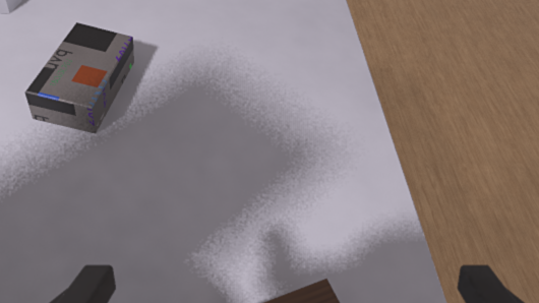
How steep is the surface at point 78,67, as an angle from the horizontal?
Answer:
About 0°.
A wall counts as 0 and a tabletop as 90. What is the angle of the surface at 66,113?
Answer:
About 0°.
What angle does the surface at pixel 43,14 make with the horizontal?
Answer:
About 0°.
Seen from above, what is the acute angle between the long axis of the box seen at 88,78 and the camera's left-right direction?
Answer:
About 82°.
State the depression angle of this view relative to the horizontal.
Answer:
About 49°.
